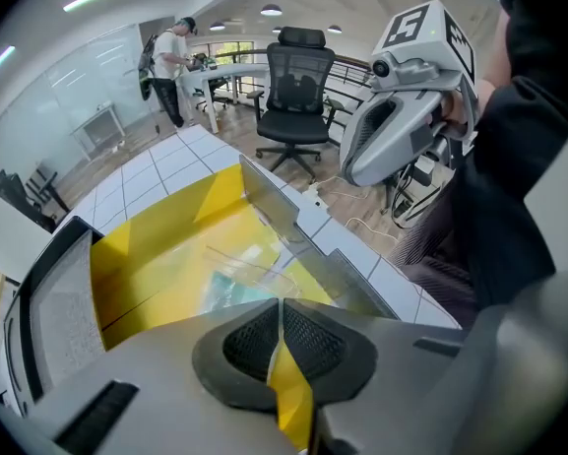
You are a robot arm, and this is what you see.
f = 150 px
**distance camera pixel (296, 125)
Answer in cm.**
94.0 cm

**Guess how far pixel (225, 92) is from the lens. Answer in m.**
2.211 m

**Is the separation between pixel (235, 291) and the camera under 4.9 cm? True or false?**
false

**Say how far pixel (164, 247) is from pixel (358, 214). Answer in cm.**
126.9 cm

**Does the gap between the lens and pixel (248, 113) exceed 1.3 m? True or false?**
true

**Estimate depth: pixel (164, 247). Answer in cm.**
12.2 cm

